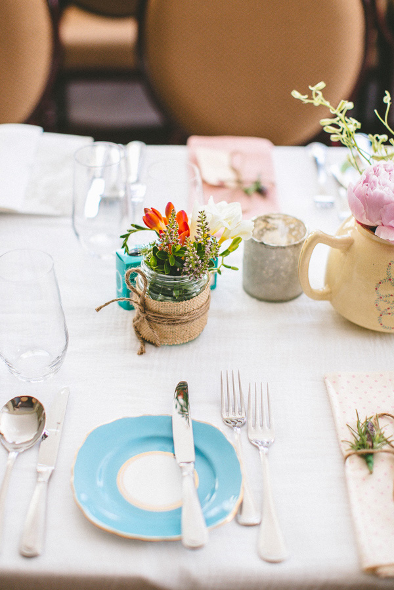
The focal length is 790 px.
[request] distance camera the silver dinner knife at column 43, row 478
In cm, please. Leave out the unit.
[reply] 68.2
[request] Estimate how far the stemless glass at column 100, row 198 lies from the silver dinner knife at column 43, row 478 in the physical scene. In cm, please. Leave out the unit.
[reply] 38.5
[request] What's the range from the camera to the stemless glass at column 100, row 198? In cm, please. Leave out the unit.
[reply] 95.1
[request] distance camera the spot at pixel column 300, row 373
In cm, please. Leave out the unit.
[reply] 81.3
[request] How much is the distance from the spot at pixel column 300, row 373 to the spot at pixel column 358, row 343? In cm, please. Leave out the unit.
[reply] 8.8
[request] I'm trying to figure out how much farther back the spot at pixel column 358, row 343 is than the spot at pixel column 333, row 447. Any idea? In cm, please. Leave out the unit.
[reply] 12.6
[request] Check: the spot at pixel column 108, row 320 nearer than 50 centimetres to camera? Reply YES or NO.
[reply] NO.
